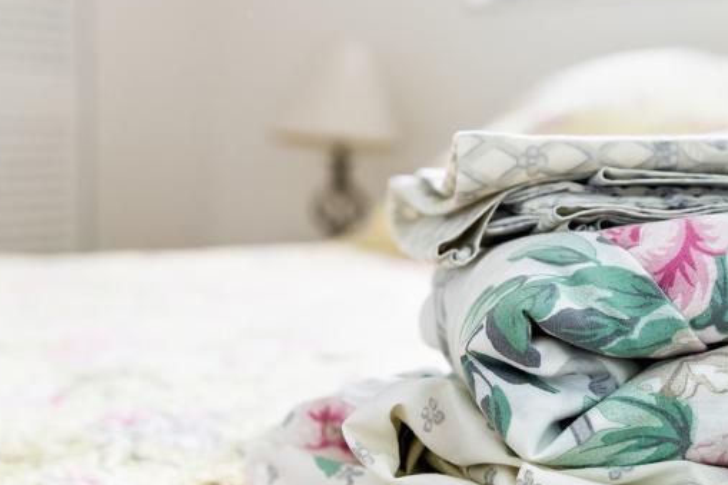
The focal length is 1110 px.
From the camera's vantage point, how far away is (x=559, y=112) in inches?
72.1

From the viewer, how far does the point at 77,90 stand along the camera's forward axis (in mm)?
2942

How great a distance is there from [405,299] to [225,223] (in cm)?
179

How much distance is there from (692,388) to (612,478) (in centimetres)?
5

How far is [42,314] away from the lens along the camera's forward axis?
134cm

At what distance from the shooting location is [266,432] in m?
0.69

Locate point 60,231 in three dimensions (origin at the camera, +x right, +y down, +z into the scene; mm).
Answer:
(-726, -29, 2913)

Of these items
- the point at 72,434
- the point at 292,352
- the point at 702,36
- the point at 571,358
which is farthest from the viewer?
the point at 702,36

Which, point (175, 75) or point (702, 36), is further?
point (175, 75)

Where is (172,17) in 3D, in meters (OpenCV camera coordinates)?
(-0.50, -0.60, 3.10)

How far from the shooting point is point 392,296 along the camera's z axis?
1476 millimetres

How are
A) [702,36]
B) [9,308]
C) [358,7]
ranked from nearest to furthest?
[9,308] < [702,36] < [358,7]

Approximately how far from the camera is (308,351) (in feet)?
3.60

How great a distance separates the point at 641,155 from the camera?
540 mm

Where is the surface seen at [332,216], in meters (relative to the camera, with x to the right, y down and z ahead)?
(-0.07, -0.06, 2.85)

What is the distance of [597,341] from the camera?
1.50 feet

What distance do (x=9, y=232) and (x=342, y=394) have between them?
7.69 ft

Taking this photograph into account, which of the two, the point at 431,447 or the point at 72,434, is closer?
the point at 431,447

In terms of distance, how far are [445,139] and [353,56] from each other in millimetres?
283

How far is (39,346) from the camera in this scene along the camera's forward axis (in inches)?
45.1

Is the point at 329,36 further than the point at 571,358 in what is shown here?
Yes

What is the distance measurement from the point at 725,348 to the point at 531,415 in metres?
0.10

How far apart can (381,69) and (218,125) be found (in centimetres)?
62
